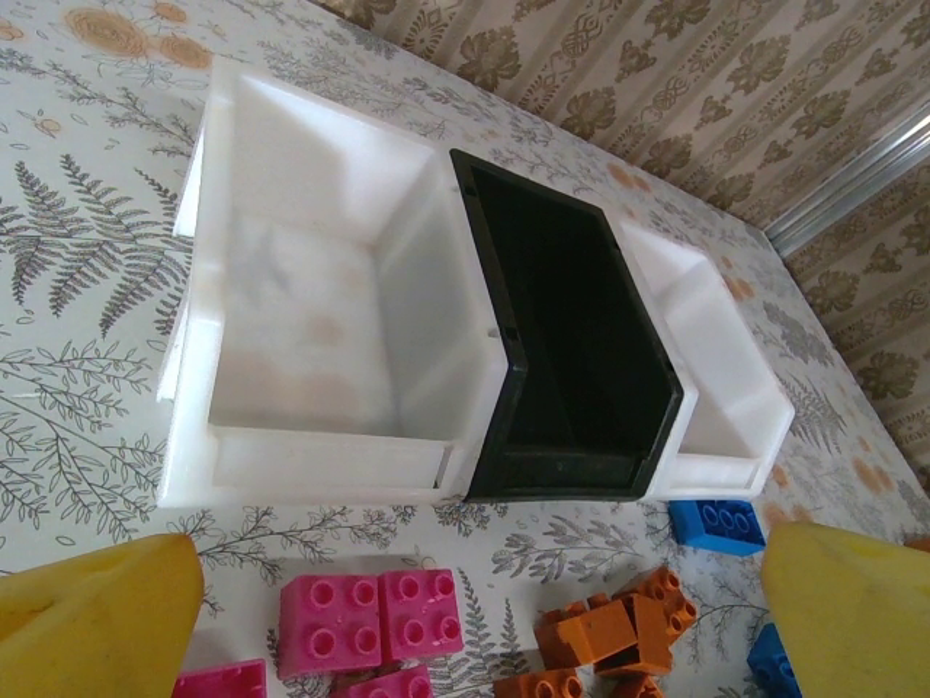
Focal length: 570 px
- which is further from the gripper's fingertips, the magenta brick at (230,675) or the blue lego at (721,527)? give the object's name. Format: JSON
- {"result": "blue lego"}
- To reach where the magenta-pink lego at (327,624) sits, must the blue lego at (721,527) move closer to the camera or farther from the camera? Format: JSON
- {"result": "closer"}
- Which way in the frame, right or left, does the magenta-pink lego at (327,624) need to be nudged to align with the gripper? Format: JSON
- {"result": "right"}
